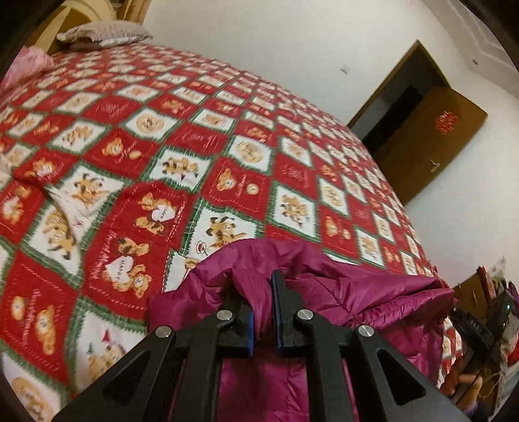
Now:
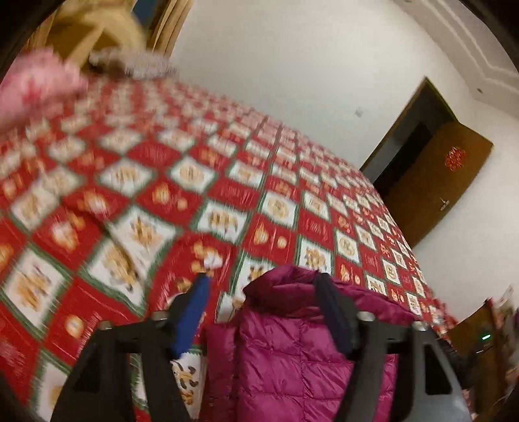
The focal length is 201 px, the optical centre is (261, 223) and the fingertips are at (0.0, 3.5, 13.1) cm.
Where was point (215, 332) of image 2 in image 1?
[160, 305]
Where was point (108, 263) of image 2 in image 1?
[47, 230]
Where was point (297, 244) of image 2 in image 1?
[272, 190]
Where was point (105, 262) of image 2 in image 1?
[44, 229]
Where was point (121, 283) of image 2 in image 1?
[58, 250]
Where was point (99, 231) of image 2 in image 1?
[42, 197]
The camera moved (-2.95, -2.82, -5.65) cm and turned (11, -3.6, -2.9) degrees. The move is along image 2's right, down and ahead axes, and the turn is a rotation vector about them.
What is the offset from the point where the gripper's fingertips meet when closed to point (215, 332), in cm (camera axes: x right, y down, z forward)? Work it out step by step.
Match in image 1: (160, 305)
Lens distortion: too large to triangulate
Estimated depth ≈ 17.8 cm
Right of the camera ≈ -4.7 cm
Down from the camera ≈ 11.0 cm
Offset = (right, down, depth) - fingertips = (-4.7, 11.0, 17.8) - (0.0, 3.5, 13.1) = (-4.7, 7.5, 4.7) cm
Between the fingers? no
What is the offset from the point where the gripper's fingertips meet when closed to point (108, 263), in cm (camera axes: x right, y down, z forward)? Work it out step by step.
Match in image 1: (47, 230)
Lens distortion: too large to triangulate
Estimated depth ≈ 17.5 cm
Right of the camera ≈ -17.5 cm
Down from the camera ≈ 4.5 cm
Offset = (right, down, depth) - fingertips = (-17.5, 4.5, 17.5) - (0.0, 3.5, 13.1) = (-17.5, 1.0, 4.4) cm
Between the fingers? no
